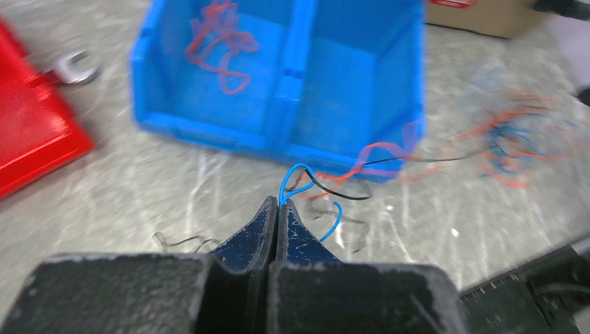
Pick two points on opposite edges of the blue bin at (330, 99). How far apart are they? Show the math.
Real size ≈ 30.8 cm
Edge pixels: (132, 86), (422, 86)
Apparent size = 422 - 132 = 290 px
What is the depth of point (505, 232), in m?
0.45
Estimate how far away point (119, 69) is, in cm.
38.0
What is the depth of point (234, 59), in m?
0.42
